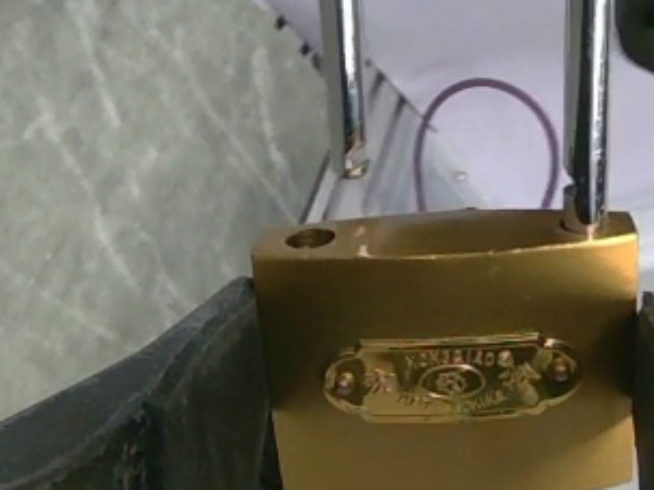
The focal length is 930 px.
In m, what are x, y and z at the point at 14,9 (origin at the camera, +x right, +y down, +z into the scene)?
(-0.171, -0.132, 0.552)

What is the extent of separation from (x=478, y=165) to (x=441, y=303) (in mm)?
740

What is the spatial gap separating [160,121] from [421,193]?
0.259 metres

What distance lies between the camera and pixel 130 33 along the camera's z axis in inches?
24.13

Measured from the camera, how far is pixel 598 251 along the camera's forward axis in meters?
0.127

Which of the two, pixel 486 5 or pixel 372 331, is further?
pixel 486 5

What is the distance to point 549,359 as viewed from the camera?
131mm

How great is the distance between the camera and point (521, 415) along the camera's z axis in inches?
5.30

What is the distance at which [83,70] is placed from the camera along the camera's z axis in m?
0.574

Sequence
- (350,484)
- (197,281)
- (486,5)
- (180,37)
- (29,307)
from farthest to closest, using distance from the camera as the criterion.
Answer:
(486,5) > (180,37) > (197,281) > (29,307) > (350,484)

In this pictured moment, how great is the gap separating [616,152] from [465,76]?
0.500 ft

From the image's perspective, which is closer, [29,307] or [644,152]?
[29,307]

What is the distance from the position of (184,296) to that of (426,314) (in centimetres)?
44.5

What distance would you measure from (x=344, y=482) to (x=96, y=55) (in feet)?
1.596

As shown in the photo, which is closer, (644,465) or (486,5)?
(644,465)

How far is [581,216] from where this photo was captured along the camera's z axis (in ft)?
0.429

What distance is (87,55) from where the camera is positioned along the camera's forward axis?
0.580 m

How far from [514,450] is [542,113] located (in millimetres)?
692

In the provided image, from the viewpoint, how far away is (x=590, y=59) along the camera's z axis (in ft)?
0.406

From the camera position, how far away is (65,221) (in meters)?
0.525

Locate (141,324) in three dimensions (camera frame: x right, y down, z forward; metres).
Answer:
(-0.097, 0.043, 0.535)

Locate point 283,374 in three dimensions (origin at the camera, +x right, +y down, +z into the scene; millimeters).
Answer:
(-6, 19, 141)

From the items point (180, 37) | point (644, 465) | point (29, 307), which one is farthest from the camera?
point (180, 37)
